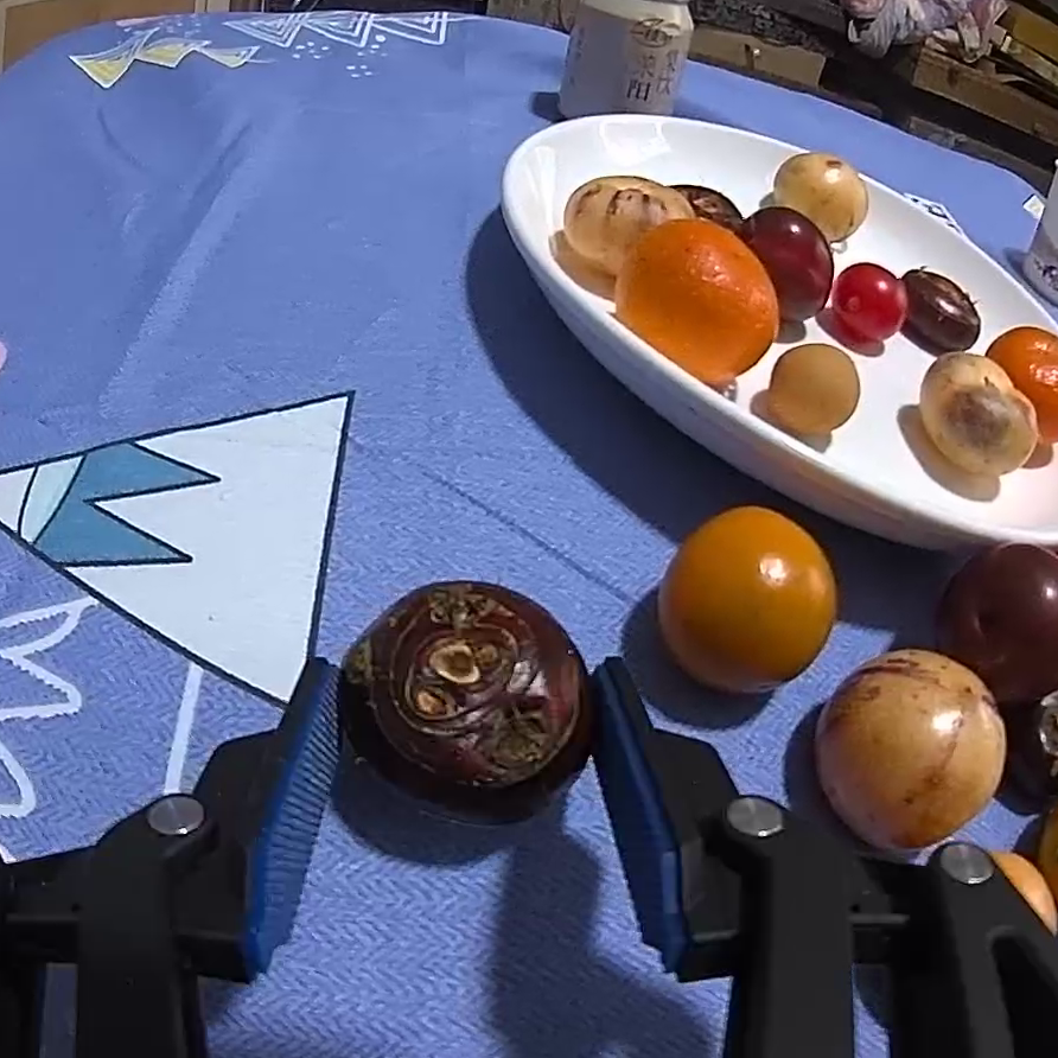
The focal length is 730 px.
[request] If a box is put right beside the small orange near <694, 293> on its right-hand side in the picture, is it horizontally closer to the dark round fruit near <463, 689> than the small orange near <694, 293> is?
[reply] no
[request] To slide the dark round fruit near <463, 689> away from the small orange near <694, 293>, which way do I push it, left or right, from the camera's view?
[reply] left
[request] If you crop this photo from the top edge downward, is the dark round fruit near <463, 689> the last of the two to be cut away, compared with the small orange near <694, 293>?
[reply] yes
